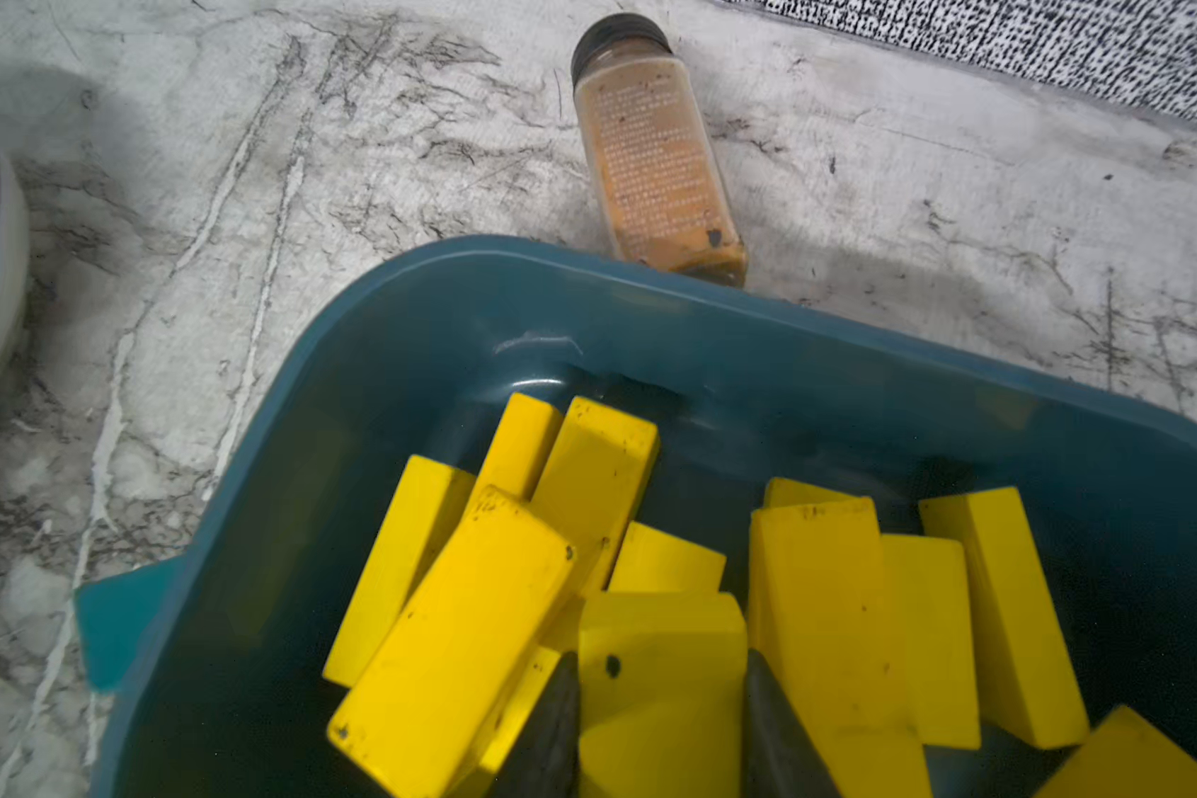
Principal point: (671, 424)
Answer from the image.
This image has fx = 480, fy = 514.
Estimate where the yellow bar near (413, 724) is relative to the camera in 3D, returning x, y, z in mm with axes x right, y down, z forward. -54, 64, 104
